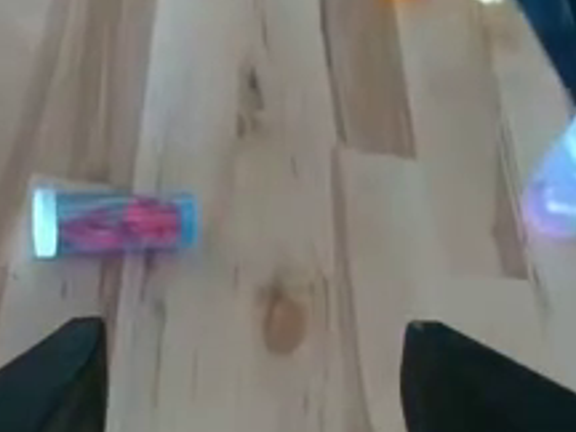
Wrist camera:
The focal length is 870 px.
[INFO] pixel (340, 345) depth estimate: 351 mm
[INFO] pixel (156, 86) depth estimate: 415 mm
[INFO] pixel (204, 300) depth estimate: 347 mm
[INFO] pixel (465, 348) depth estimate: 99 mm
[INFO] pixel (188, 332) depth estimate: 337 mm
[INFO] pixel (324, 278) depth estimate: 369 mm
